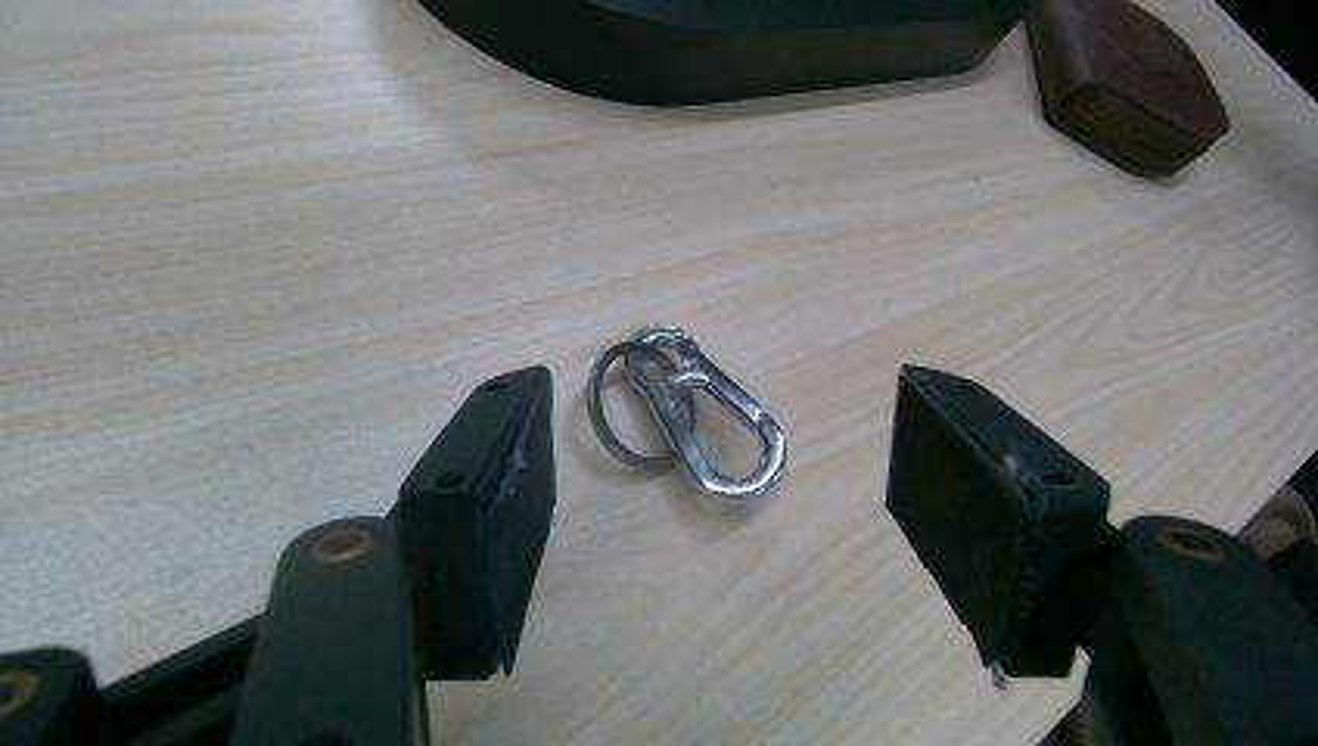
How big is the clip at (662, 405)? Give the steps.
Real size ≈ 4.7 cm
Edge pixels: (609, 352), (752, 495)
Apparent size = sqrt((752 - 609)^2 + (495 - 352)^2) = 202 px
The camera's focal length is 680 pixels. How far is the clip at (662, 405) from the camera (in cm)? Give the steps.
Depth = focal length * real size / apparent size = 680 * 4.7 / 202 = 15.8 cm
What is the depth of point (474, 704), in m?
0.124
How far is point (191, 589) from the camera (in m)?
0.117
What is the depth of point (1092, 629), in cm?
6.9
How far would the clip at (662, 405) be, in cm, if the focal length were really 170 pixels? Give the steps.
Depth = focal length * real size / apparent size = 170 * 4.7 / 202 = 4.0 cm
